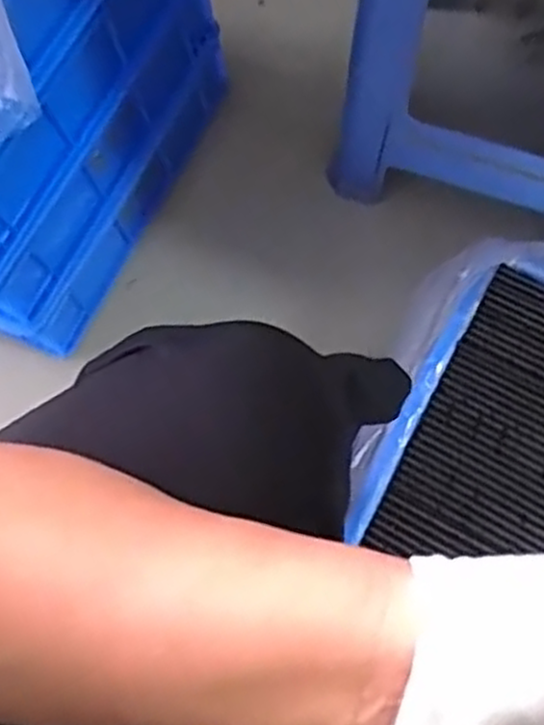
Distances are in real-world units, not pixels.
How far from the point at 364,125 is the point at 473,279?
0.181 m

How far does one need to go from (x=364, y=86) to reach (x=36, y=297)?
359mm

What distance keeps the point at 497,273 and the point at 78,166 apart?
1.306 ft

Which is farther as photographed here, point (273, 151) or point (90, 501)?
point (273, 151)

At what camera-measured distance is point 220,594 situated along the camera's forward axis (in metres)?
0.259

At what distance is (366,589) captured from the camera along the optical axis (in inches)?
9.90

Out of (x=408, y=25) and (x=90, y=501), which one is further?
(x=408, y=25)

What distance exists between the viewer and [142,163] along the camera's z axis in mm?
770

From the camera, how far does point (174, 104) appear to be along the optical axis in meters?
0.769

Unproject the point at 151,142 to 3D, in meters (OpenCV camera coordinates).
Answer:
(-0.120, -0.225, 0.766)

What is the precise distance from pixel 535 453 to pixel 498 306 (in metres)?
0.136

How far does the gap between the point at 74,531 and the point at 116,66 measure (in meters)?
0.498

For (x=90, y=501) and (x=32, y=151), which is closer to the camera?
(x=90, y=501)

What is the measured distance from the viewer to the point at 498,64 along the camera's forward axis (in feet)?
2.790

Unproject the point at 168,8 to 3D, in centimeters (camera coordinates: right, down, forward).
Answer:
(-9.6, -33.0, 68.7)

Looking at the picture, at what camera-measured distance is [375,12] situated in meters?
0.588

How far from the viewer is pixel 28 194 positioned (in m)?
0.648

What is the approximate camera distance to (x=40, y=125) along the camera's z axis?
0.623 m

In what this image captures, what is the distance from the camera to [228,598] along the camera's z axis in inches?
10.12

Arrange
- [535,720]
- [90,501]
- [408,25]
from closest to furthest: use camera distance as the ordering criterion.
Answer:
[535,720] < [90,501] < [408,25]

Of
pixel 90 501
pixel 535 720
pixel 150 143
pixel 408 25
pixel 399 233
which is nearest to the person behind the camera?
pixel 535 720

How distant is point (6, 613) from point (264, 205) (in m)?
0.663

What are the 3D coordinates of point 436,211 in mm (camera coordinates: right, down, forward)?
(183, -170, 825)
